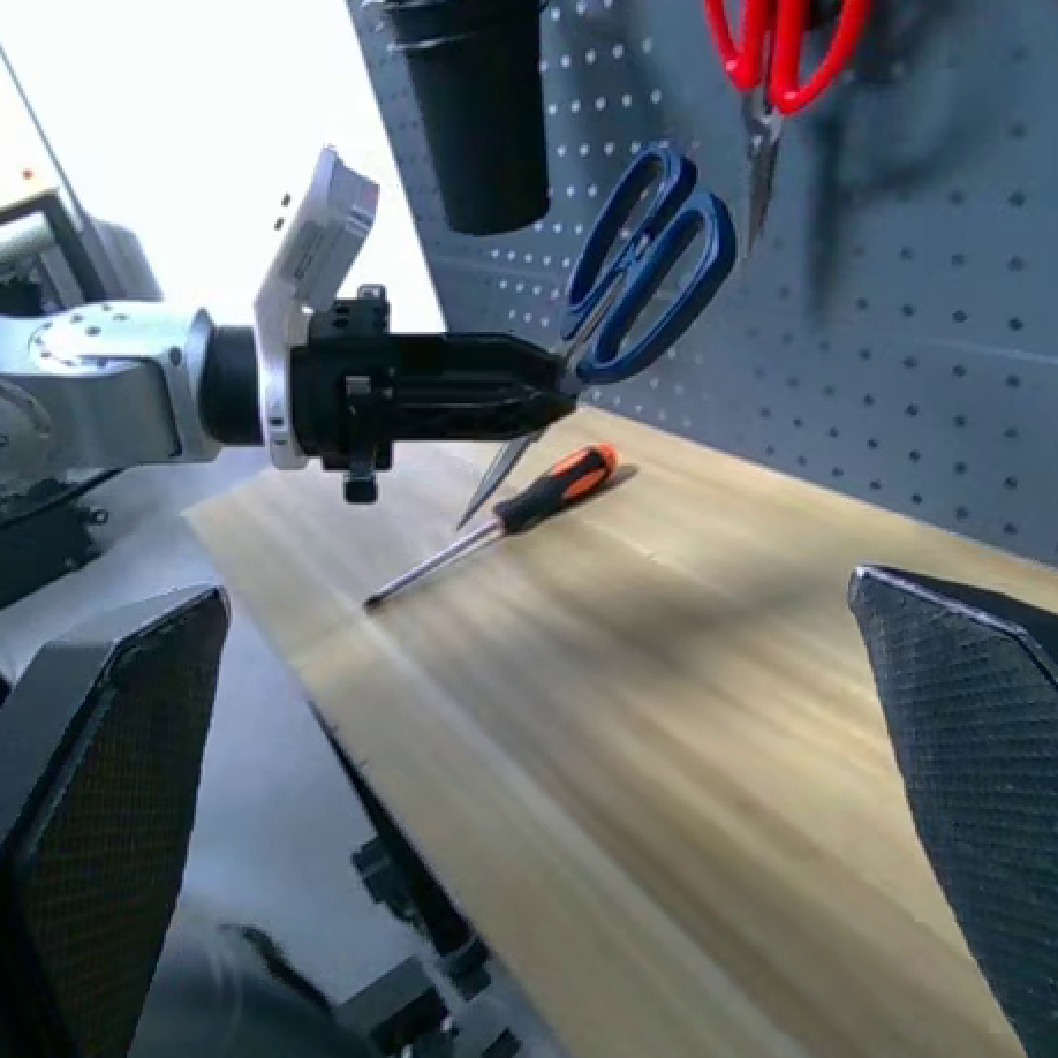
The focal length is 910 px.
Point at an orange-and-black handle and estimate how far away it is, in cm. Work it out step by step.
Position in the image: (582, 473)
Endpoints: (502, 527), (615, 451)
Size in pixels = sqrt((615 - 502)^2 + (527 - 451)^2) = 136 px
Physical size: about 8.9 cm
Depth = focal length * physical size / size in pixels = 910 * 8.9 / 136 = 59.6 cm
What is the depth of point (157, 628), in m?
0.085
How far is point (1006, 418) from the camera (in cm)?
38.3
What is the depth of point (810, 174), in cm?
40.1
